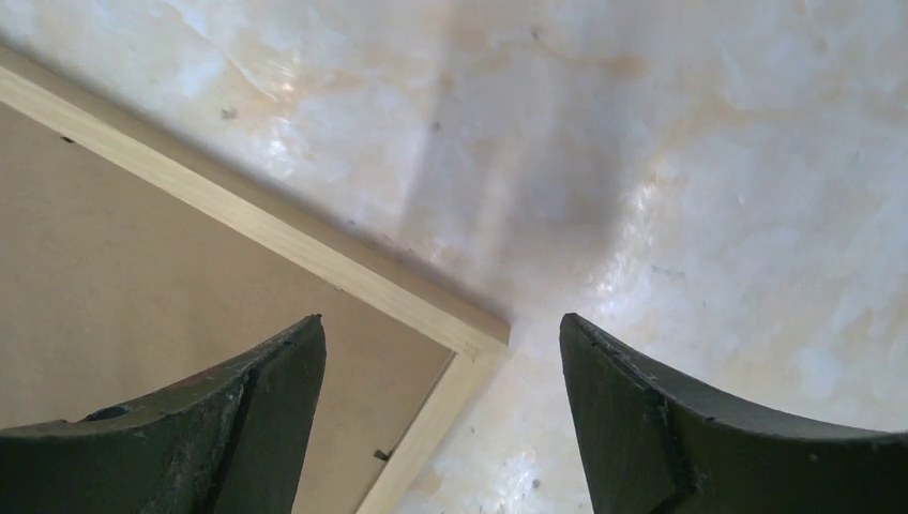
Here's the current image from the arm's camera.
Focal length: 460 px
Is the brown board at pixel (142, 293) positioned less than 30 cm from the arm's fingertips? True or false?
true

